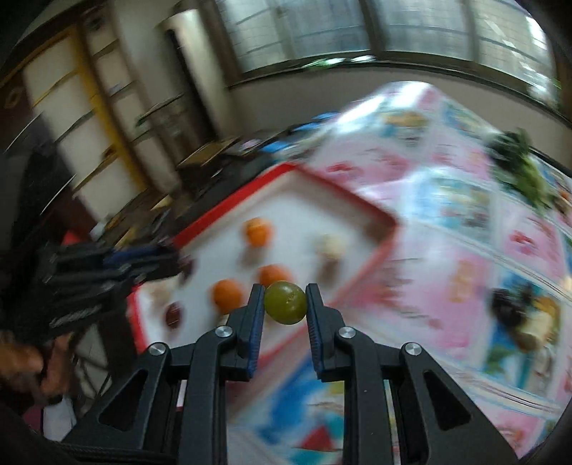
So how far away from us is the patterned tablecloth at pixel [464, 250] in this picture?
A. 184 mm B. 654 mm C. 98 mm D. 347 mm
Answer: A
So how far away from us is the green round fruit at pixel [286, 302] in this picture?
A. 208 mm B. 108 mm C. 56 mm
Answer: B
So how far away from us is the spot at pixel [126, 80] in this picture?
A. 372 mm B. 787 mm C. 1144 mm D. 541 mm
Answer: C
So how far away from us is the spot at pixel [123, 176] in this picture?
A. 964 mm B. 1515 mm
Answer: B
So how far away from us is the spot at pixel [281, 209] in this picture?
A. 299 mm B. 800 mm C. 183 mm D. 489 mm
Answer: A
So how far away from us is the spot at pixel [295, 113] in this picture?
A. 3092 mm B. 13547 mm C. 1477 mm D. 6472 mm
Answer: C
